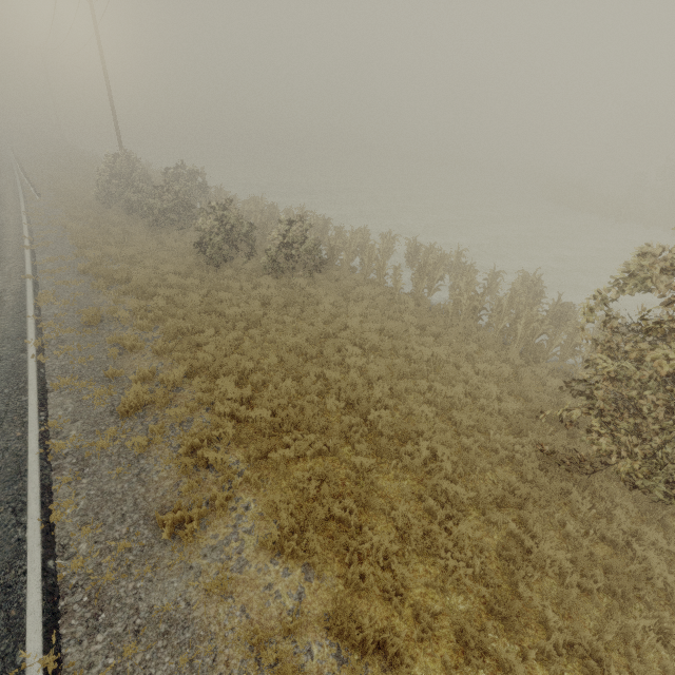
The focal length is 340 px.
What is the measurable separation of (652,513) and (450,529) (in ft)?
14.0

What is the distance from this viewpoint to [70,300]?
12.9 m

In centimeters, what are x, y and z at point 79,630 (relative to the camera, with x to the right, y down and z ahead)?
(-371, 421, 485)

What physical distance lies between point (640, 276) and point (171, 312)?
13.2 meters

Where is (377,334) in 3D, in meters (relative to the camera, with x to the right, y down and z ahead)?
(1.34, -0.09, 11.42)

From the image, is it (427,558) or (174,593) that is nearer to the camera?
(174,593)

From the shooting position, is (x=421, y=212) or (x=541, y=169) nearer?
(x=421, y=212)

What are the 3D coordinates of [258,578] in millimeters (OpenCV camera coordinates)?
(-1295, 3972, 5562)

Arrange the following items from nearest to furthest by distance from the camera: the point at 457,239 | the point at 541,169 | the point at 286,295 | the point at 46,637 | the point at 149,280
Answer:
the point at 46,637
the point at 286,295
the point at 149,280
the point at 457,239
the point at 541,169

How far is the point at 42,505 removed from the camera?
20.3ft

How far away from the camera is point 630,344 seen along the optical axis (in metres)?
5.28

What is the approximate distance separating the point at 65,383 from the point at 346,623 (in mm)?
8887

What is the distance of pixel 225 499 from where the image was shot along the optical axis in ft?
21.5

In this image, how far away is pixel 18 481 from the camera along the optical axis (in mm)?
6508

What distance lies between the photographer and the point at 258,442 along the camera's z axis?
24.9 ft

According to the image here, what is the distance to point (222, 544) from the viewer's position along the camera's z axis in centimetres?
595

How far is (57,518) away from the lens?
6020 mm

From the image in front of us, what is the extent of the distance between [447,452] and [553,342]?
21.7 feet

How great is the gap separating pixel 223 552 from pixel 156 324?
28.1 ft

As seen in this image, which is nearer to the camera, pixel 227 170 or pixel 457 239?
pixel 457 239

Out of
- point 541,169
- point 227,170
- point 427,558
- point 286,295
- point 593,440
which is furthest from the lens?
point 541,169
